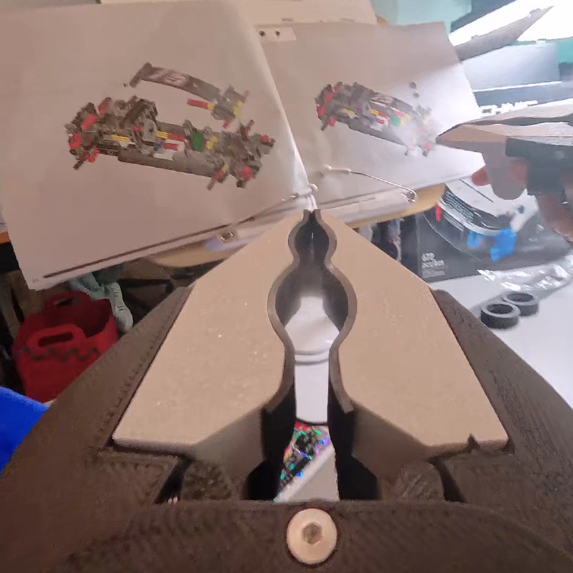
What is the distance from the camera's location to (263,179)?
349 mm

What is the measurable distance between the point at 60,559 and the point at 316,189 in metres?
0.34

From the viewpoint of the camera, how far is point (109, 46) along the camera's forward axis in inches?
12.26

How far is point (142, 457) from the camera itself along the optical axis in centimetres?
6.7

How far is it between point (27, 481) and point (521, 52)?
2.432 ft

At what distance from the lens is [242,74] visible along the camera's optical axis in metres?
0.34

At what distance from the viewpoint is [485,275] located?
58.6 cm

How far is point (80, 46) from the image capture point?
30.6cm

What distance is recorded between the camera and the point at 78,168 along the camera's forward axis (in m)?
0.31

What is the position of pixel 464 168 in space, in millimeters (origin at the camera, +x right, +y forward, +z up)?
(200, 439, 135)

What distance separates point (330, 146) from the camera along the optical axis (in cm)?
38.9

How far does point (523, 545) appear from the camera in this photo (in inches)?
1.99

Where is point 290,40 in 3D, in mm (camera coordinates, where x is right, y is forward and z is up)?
(6, 389, 246)

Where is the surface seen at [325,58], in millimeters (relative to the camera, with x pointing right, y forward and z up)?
(42, 399, 235)
